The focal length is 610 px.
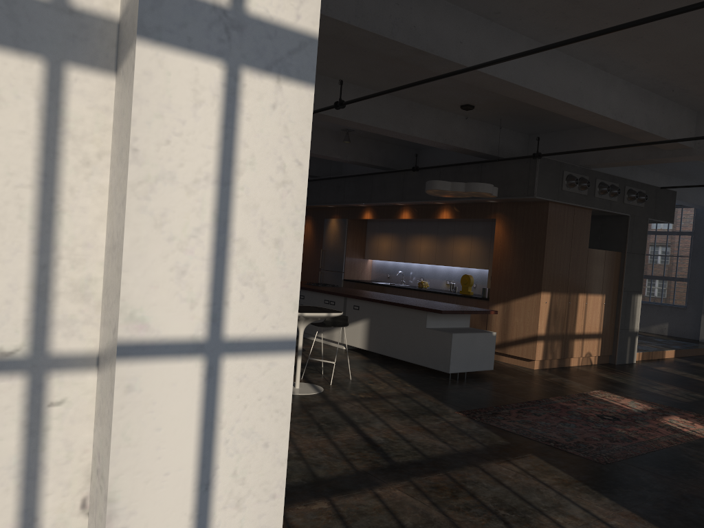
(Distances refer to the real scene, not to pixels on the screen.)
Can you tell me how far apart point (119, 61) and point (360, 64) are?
21.7 ft

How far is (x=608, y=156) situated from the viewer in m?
9.50

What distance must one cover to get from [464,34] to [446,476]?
3922 millimetres

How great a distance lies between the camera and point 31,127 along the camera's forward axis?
3.91 ft

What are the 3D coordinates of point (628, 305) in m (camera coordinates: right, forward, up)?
(4.59, 11.16, -0.52)

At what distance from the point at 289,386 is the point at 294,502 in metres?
2.79

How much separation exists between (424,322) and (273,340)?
7432mm

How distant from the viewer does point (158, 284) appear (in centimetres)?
123

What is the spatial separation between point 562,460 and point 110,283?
4777mm

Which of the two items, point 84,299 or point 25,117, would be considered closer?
point 25,117

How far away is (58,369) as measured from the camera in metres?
1.25

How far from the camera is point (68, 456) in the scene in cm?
128

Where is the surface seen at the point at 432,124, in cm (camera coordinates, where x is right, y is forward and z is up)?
(84, 934, 234)

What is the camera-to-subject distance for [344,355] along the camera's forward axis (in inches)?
384

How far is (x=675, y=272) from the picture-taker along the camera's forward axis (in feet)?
56.8

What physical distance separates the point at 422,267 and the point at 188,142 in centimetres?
1198

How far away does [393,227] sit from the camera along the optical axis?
13606mm

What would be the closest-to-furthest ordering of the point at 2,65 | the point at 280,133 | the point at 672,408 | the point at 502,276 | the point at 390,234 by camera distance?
the point at 2,65 < the point at 280,133 < the point at 672,408 < the point at 502,276 < the point at 390,234

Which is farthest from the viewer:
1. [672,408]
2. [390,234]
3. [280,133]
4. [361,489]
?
[390,234]

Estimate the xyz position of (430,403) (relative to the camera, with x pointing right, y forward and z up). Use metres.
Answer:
(0.61, 6.97, -1.44)

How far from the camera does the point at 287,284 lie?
1.41 meters

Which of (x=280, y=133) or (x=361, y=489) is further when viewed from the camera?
(x=361, y=489)

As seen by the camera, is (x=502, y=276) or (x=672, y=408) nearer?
(x=672, y=408)
